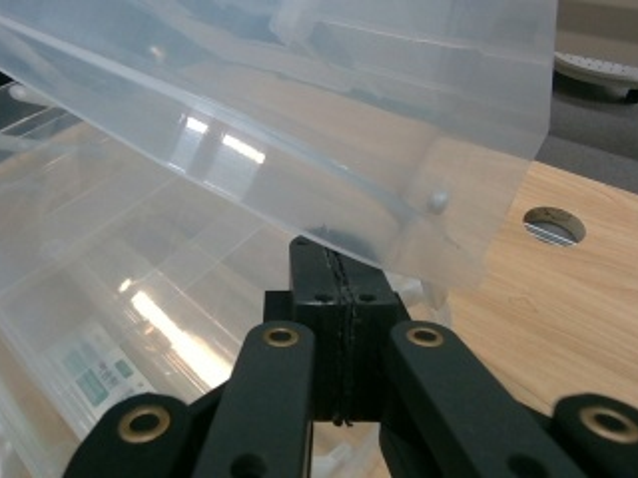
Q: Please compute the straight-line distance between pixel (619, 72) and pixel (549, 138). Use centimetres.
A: Around 40.4cm, point to point.
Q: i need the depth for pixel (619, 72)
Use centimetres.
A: Close to 161.4cm.
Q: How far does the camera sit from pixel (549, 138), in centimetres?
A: Estimated at 150.9cm.
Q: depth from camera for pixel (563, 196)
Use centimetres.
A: Looks like 42.5cm.
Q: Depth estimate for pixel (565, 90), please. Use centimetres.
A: Around 172.2cm.
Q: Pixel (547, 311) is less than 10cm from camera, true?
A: no
